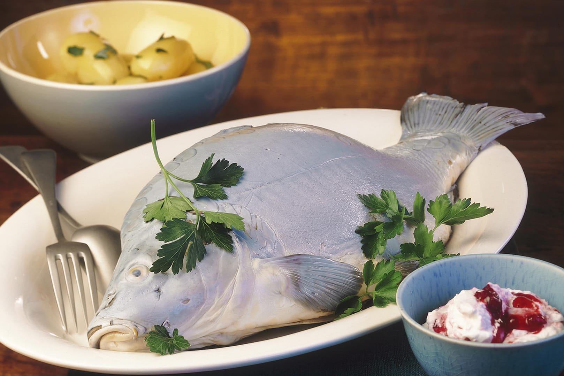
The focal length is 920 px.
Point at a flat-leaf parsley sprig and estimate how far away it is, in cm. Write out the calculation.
Pixel: (409, 251)
Edge pixels: (335, 312), (448, 197)
Size in pixels = √((448 − 335)² + (312 − 197)²) = 161 px
Actual size ≈ 11.4 cm
Distance from the camera = focal length × actual size ÷ size in pixels = 920 × 11.4 ÷ 161 = 65.1 cm
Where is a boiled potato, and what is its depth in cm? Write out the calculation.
Pixel: (92, 60)
Edge pixels: (62, 44), (124, 76)
Size in pixels = √((124 − 62)² + (76 − 44)²) = 70 px
Actual size ≈ 6.9 cm
Distance from the camera = focal length × actual size ÷ size in pixels = 920 × 6.9 ÷ 70 = 90.7 cm
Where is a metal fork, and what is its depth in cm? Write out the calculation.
Pixel: (62, 247)
Edge pixels: (37, 151), (86, 322)
Size in pixels = √((86 − 37)² + (322 − 151)²) = 178 px
Actual size ≈ 13.6 cm
Distance from the camera = focal length × actual size ÷ size in pixels = 920 × 13.6 ÷ 178 = 70.3 cm
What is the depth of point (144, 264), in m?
0.598
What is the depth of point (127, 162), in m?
0.797
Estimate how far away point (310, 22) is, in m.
1.223
